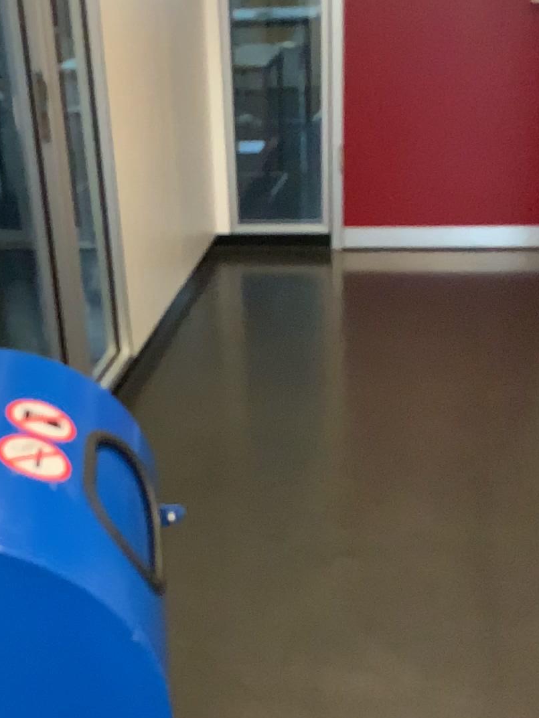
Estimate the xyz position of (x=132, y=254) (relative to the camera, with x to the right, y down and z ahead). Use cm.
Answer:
(-48, -36, 364)

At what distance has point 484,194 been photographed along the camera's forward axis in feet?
15.5

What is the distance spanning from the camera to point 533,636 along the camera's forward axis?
2.31 m

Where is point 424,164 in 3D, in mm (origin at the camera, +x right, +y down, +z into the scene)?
(682, -865, 4730)

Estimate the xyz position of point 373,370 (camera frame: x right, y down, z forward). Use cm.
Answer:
(36, 4, 364)

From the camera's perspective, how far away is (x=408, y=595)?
8.08 feet

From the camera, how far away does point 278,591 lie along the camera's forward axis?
2.49 meters

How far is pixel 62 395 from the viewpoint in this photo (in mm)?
1038

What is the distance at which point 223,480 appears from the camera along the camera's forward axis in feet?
9.72

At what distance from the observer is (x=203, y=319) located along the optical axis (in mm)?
4127

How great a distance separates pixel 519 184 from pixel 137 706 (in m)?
4.17

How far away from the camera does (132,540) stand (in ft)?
3.18

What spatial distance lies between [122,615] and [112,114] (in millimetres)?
2850

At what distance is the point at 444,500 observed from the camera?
284 cm
